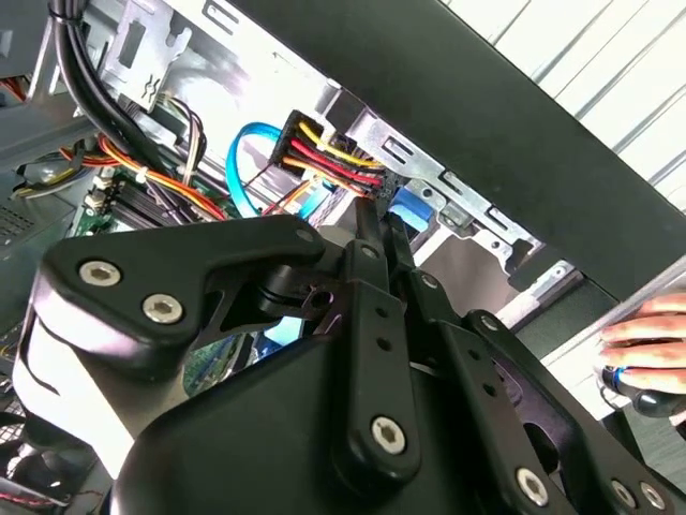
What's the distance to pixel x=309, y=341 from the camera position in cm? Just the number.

8.6

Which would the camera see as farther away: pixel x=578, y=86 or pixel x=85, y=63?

pixel x=578, y=86

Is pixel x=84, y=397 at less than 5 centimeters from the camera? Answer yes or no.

No

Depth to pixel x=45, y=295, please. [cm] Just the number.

6.7

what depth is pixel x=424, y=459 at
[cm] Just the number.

7.2

